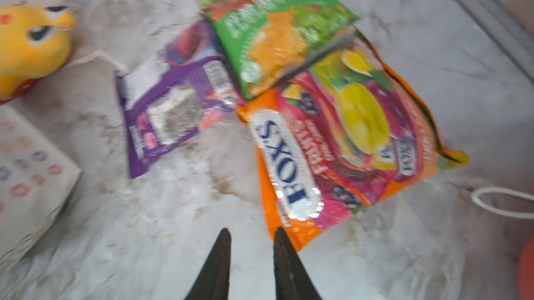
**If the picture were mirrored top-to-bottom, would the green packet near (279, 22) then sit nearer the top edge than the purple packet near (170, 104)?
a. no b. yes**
a. no

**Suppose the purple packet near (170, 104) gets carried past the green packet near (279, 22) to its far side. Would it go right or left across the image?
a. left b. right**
b. right

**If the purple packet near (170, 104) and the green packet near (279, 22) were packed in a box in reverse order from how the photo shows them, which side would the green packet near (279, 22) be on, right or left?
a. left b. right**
a. left

